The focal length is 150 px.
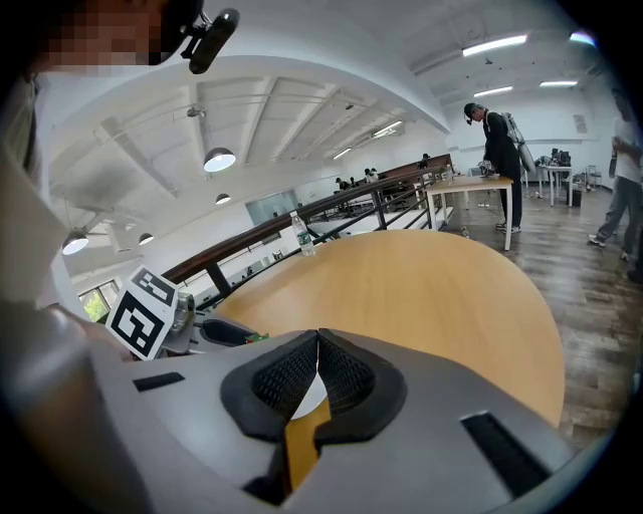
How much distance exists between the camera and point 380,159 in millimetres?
5175

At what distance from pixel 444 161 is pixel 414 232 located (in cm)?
573.3

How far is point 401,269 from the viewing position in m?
0.38

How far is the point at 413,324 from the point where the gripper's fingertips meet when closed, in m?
0.21

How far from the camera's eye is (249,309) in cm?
47.4

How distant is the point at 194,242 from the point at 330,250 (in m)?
5.58

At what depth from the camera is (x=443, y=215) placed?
214.8cm

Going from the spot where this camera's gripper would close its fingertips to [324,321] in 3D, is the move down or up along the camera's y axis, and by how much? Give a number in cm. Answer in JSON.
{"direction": "down", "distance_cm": 9.8}

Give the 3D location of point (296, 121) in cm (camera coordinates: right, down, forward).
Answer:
(-71.7, -370.6, 346.5)

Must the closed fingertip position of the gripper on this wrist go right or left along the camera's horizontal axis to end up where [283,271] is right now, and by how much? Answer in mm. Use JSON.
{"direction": "left", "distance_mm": 170}

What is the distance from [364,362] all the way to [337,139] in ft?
21.48

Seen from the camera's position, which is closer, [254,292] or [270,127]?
[254,292]

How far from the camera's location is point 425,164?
162.68 inches

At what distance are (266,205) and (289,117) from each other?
3034mm

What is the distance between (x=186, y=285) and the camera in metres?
4.15

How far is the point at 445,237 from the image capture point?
427 millimetres

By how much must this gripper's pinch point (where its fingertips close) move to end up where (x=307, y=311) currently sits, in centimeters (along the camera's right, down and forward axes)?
(-3.0, 9.5, 26.5)

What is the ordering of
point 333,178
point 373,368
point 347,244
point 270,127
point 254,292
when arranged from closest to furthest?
point 373,368 → point 254,292 → point 347,244 → point 270,127 → point 333,178

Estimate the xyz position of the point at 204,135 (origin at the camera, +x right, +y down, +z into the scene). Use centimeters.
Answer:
(-272.2, -274.2, 244.2)

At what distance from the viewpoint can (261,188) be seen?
515.2cm

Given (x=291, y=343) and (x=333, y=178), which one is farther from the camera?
(x=333, y=178)

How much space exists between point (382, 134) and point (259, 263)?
6642 mm

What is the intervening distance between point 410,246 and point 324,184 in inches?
254.11

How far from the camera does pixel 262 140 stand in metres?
3.80

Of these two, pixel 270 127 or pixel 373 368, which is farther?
pixel 270 127

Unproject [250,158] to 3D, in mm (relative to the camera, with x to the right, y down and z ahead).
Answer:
(-2486, -3315, 4490)

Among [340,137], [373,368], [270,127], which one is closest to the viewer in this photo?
[373,368]
